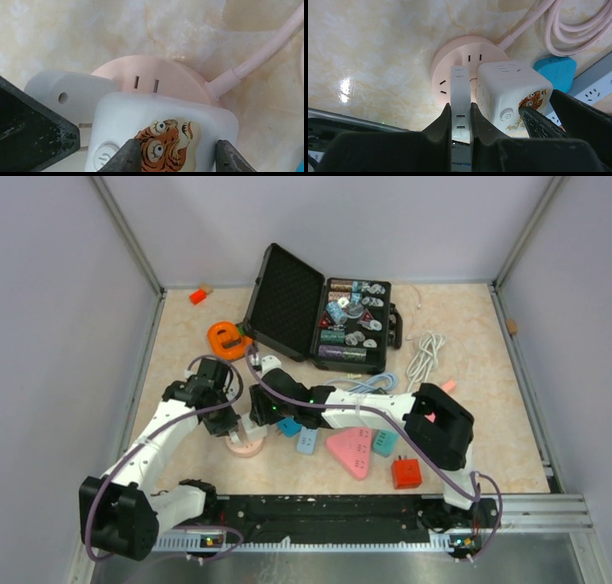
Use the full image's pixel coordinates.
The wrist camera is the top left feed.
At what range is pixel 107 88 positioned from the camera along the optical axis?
0.203 metres

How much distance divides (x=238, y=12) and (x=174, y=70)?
5.5 cm

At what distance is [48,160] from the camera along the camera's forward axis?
0.164 metres

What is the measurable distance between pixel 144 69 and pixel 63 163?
6.9cm

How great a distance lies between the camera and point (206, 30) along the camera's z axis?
0.758 feet

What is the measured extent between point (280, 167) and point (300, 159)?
1.3cm

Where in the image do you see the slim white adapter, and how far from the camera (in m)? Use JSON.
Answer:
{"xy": [53, 89], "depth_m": 0.174}

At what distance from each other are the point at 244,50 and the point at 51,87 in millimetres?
115

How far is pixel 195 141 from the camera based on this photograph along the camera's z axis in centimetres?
14.3

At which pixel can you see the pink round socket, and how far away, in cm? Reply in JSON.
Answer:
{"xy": [149, 72], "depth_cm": 21.1}

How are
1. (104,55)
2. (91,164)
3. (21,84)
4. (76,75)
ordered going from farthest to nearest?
1. (21,84)
2. (104,55)
3. (76,75)
4. (91,164)

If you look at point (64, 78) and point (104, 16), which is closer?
point (64, 78)

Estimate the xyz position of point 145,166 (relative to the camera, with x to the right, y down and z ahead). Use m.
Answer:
(-0.002, 0.032, 0.147)

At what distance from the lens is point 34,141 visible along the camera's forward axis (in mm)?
156

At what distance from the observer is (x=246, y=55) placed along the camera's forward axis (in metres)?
0.219

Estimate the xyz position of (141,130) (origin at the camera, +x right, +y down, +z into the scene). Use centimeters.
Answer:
(-0.4, 1.8, 15.1)

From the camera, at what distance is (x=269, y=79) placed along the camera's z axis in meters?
0.212

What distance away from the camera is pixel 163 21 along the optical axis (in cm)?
24.6

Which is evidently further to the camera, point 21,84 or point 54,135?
point 21,84

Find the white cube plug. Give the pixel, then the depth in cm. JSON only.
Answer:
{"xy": [170, 117], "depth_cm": 14.7}
